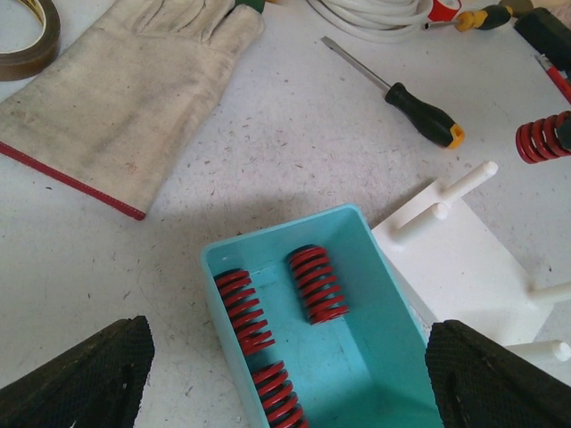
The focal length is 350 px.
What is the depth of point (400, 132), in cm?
38.7
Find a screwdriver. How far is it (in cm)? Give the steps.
Pixel: (429, 119)
Opposite edges: (321, 39), (459, 143)
Apparent span = √((459 - 321)² + (143 - 39)²) = 173 px
Physical span ≈ 20.1 cm
Depth = focal length × physical span / apparent span = 350 × 20.1 / 173 = 40.7 cm
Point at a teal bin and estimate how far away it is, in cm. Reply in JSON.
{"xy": [355, 366], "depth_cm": 25.7}
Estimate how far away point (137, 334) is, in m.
0.090
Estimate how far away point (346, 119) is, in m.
0.370
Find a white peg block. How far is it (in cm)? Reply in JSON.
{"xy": [550, 351], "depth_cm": 23.2}
